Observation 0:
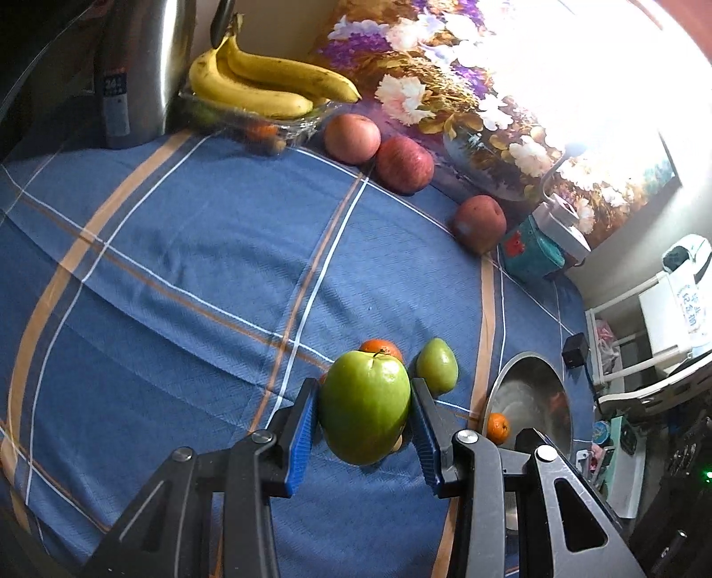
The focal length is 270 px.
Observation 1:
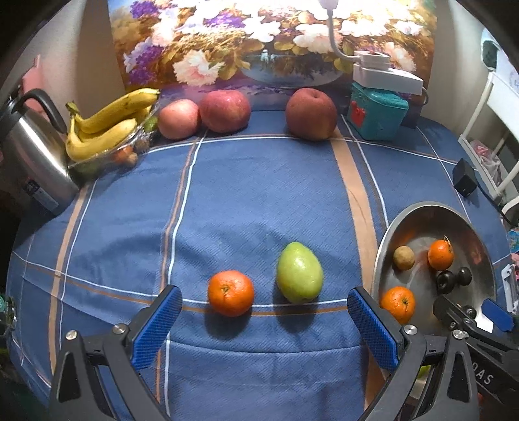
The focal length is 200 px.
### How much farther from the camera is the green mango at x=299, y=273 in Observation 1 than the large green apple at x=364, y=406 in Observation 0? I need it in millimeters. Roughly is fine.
53 mm

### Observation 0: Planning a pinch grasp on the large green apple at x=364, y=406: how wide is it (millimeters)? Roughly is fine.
around 36 mm

